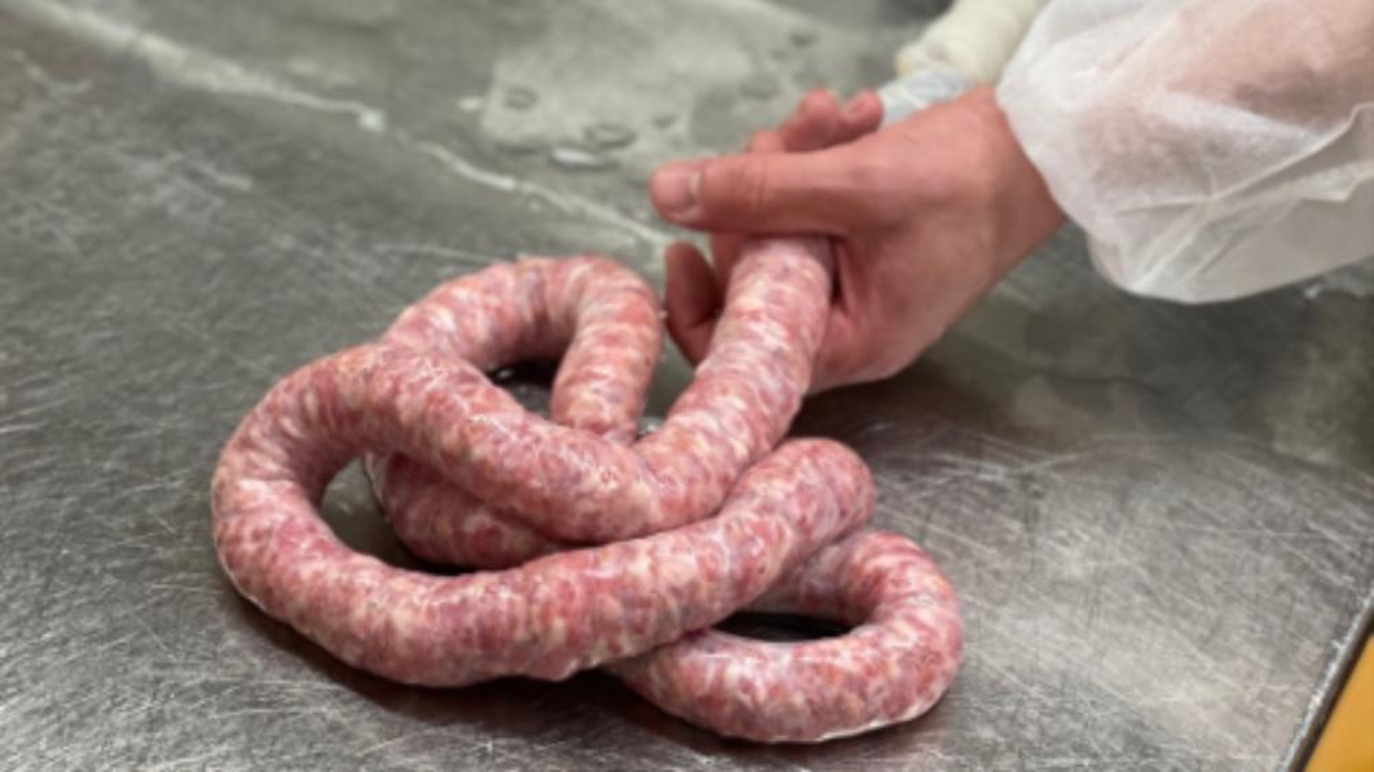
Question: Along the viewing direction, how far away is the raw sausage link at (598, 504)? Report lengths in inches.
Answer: Depth: 32.9 in.

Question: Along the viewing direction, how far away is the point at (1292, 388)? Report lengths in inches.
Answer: Depth: 42.2 in.

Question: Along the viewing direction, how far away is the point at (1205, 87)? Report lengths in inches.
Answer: Depth: 37.4 in.

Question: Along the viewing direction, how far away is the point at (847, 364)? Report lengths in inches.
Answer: Depth: 38.8 in.

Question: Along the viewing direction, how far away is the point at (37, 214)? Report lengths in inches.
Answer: Depth: 42.0 in.

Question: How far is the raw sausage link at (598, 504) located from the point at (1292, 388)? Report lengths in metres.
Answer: About 0.378 m.

